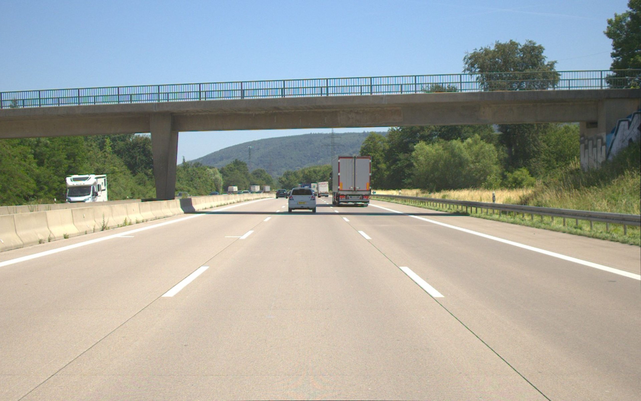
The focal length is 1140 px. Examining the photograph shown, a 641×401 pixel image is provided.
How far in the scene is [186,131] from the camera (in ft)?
227

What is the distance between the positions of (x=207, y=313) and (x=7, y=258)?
37.6 ft

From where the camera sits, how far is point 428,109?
210 ft

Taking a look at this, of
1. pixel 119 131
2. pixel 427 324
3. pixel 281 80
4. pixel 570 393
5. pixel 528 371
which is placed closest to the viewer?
pixel 570 393

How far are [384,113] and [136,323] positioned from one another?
52.6m

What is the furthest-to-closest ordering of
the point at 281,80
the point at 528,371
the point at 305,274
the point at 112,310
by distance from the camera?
the point at 281,80
the point at 305,274
the point at 112,310
the point at 528,371

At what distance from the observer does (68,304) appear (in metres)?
14.7

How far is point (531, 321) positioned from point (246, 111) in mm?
54213

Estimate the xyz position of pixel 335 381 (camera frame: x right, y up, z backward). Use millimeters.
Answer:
(132, -1446, -9020)

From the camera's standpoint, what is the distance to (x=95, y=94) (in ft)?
240

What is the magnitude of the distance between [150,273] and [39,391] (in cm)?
1119

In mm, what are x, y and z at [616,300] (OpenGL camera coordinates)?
(4044, -1403, -15534)

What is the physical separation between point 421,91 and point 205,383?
54372mm

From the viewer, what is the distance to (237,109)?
2618 inches

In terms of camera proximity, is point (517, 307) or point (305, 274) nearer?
point (517, 307)

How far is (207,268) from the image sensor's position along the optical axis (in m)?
20.7

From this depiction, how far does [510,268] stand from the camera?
21255 mm

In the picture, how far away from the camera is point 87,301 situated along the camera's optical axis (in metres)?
15.0

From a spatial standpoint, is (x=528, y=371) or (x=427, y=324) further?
(x=427, y=324)

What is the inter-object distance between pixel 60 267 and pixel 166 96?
51.3 meters

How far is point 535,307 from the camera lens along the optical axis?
47.6ft

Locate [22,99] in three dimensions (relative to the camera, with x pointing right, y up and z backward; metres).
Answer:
(-17.46, 5.67, -67.64)
